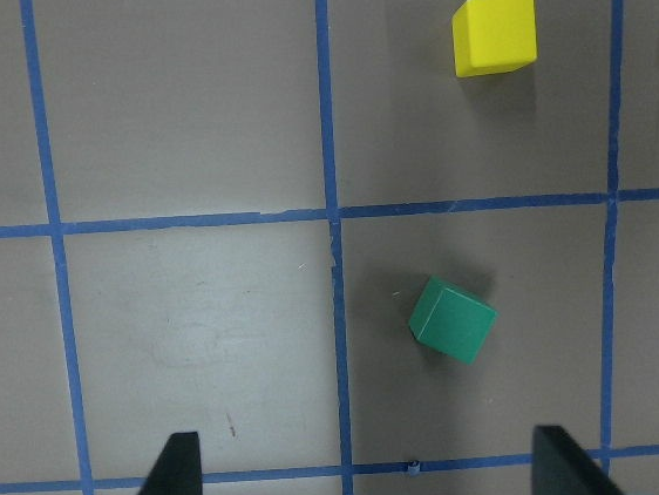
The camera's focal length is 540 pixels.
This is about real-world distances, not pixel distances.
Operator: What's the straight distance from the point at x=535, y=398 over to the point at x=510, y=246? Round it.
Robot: approximately 6 inches
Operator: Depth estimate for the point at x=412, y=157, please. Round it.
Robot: approximately 18 inches
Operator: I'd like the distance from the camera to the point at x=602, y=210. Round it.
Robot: approximately 19 inches
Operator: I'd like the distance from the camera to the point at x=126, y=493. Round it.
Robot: approximately 20 inches
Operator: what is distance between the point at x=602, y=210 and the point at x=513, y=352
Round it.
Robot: approximately 6 inches
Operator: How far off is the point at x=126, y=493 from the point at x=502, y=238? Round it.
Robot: approximately 16 inches
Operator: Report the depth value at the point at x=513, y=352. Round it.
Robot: approximately 19 inches
